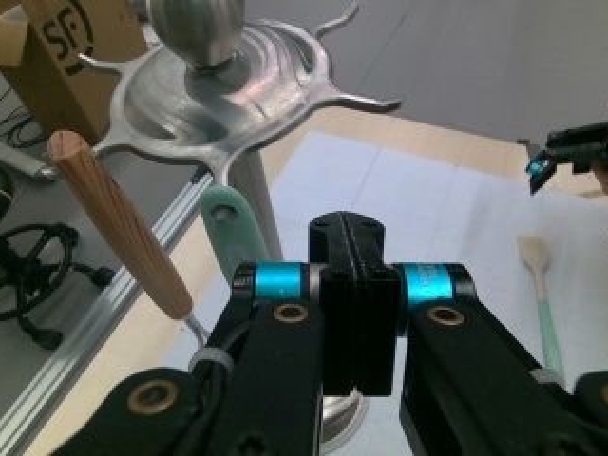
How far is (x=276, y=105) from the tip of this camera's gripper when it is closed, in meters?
0.058

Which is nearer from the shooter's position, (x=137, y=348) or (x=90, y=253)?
(x=137, y=348)

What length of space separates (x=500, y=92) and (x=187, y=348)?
5.566ft

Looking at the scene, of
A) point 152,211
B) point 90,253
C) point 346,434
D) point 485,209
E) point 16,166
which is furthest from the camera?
point 16,166

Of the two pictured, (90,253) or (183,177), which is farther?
(183,177)

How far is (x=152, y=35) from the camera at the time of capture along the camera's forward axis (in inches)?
84.02

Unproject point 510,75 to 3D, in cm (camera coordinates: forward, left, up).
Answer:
(176.8, -88.8, 65.9)

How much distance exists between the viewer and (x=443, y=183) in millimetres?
625

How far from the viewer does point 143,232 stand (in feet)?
0.549

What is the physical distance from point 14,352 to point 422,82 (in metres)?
1.774

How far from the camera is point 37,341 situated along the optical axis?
115.2cm

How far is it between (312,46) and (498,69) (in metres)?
1.954

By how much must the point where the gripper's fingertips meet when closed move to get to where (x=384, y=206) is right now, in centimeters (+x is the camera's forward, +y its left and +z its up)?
(49.3, -10.9, 3.9)

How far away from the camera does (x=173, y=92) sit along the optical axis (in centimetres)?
14.9

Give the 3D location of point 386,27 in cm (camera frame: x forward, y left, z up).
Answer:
(206.4, -41.5, 100.7)

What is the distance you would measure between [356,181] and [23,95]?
5.019ft

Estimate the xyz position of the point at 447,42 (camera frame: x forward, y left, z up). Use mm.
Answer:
(1944, -679, 877)

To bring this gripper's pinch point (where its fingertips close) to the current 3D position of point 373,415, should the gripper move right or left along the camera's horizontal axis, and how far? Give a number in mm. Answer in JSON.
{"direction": "right", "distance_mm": 65}

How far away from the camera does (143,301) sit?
55.9cm

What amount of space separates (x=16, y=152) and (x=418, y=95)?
1633mm

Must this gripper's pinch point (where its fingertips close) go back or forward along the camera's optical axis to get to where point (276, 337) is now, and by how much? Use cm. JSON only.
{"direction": "back", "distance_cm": 4.8}

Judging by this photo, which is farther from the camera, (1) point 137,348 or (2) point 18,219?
(2) point 18,219

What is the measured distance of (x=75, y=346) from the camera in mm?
1177

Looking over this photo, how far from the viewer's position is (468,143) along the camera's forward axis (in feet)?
2.281

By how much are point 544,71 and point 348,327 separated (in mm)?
2090

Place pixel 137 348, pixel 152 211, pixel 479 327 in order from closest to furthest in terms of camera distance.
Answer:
pixel 479 327
pixel 137 348
pixel 152 211

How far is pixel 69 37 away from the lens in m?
1.416
